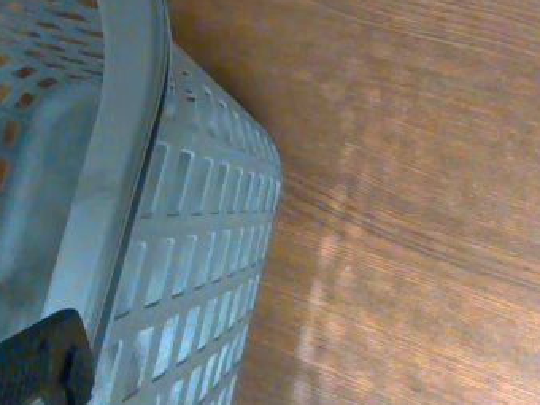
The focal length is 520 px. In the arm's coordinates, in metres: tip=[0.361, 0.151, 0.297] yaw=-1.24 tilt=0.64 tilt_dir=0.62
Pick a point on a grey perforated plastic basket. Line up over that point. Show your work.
Grey perforated plastic basket: pixel (18, 81)
Going straight down, the gripper lands at: (428, 258)
Error right in the picture ≈ -0.316 m
Error up in the picture ≈ 0.135 m
Picture right, in the arm's axes = (cos(yaw), sin(yaw)) = (cos(-1.24), sin(-1.24)) = (0.325, -0.946)
Picture up, in the arm's axes = (-sin(yaw), cos(yaw)) = (0.946, 0.325)
Move = error right · picture right + error up · picture up = -0.316 · (0.325, -0.946) + 0.135 · (0.946, 0.325) = (0.025, 0.343) m
Goal = tip + move = (0.361, 0.151) + (0.025, 0.343) = (0.386, 0.494) m
Length of the move = √(0.025² + 0.343²) = 0.344 m
Lined up before the move (within 0.02 m)? 0.344 ≥ 0.02, so no
